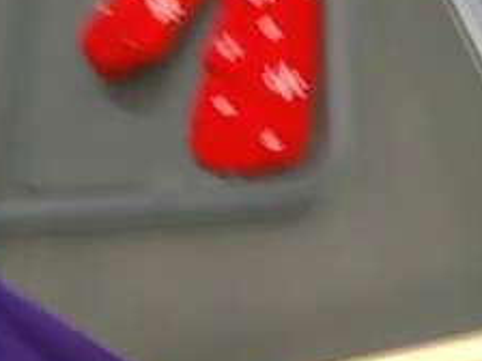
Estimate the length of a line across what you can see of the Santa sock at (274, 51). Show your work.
Physical size ≈ 7.8 cm
Endpoints: (208, 43), (319, 57)
Apparent size = √((319 - 208)² + (57 - 43)²) = 112 px
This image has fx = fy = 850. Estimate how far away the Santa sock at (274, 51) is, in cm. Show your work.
Depth = focal length · physical size / apparent size = 850 · 7.8 / 112 = 59.2 cm
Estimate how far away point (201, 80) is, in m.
0.611
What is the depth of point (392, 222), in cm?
53.3
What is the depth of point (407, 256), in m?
0.522
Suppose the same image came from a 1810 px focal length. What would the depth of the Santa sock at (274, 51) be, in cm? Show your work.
Depth = focal length · physical size / apparent size = 1810 · 7.8 / 112 = 126.1 cm
